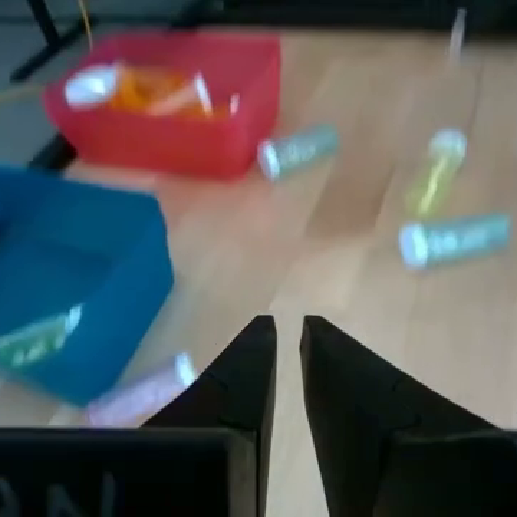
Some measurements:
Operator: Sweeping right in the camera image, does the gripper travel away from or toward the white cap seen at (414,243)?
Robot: toward
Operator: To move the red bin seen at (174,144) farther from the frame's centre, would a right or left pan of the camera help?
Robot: right
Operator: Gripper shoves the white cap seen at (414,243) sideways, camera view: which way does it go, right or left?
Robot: right
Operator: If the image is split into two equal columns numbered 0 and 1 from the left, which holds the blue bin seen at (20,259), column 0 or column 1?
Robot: column 0
